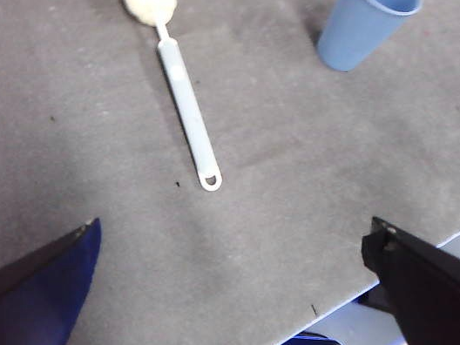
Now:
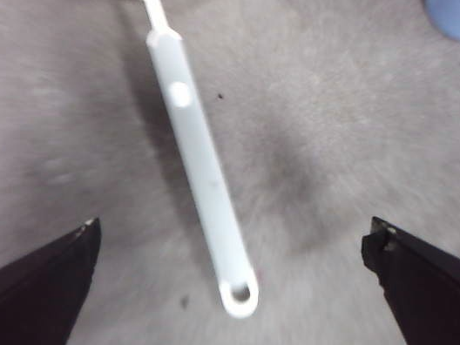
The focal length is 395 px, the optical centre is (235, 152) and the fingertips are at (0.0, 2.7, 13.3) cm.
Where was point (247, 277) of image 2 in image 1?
[215, 173]
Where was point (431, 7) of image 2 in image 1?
[320, 50]
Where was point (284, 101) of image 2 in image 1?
[235, 89]
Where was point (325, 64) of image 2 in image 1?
[259, 73]
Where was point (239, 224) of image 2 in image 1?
[211, 145]
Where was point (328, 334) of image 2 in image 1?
[261, 207]
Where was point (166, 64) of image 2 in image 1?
[169, 56]
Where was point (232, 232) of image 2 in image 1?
[207, 147]
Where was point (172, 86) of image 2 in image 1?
[173, 68]
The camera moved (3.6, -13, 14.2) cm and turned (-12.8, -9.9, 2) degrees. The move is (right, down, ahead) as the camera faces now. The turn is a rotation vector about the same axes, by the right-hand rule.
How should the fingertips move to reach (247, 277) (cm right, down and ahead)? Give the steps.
In image 1: (215, 173)
Lens distortion: small
Corrected for the turn = (215, 173) rotated by (12.8, 9.9, -2) degrees = (283, 83)
Shift in y = 83 − 277 = -194 px
Pixels from centre = 83 − 152 = -69 px
Depth = (focal length × move down − pixels from centre × move ahead) / shift = (395 × (-13) − (-69) × 14.2) / (-194) = (-5135 − (-979.8)) / (-194) = -4155.2 / (-194) = 21.4 cm
Right of the camera = (x − centre x) × depth / focal length = (247 − 235) × 21.4 / 395 = 0.7 cm
Down from the camera = (y − centre y) × depth / focal length = (277 − 152) × 21.4 / 395 = 6.8 cm
From the fingertips = (right, down, depth) − fingertips = (0.7, 6.8, 21.4) − (0.0, 2.7, 13.3) = (0.7, 4.1, 8.1) cm
If I closed now, would that point be between the fingertips? no
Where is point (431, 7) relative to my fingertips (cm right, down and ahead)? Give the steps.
In image 1: (320, 50)
Lens distortion: small
Corrected for the turn = (320, 50) rotated by (12.8, 9.9, -2) degrees = (401, -66)
Shift in y = -66 − 7 = -73 px
Pixels from centre = -66 − 152 = -218 px
Depth = (focal length × move down − pixels from centre × move ahead) / shift = (395 × (-13) − (-218) × 14.2) / (-73) = (-5135 − (-3095.6)) / (-73) = -2039.4 / (-73) = 27.9 cm
Right of the camera = (x − centre x) × depth / focal length = (431 − 235) × 27.9 / 395 = 13.8 cm
Down from the camera = (y − centre y) × depth / focal length = (7 − 152) × 27.9 / 395 = -10.2 cm
From the fingertips = (right, down, depth) − fingertips = (13.8, -10.2, 27.9) − (0.0, 2.7, 13.3) = (13.8, -12.9, 14.6) cm
If I closed now, would that point be between the fingertips? no
